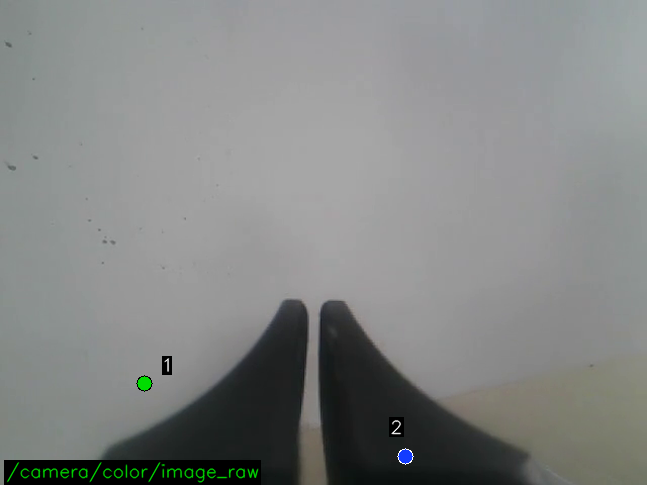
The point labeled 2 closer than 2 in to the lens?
no
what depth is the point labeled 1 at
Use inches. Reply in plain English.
Estimated at 26.7 in.
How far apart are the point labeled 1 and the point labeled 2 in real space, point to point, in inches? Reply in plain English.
About 27.2 in, straight-line.
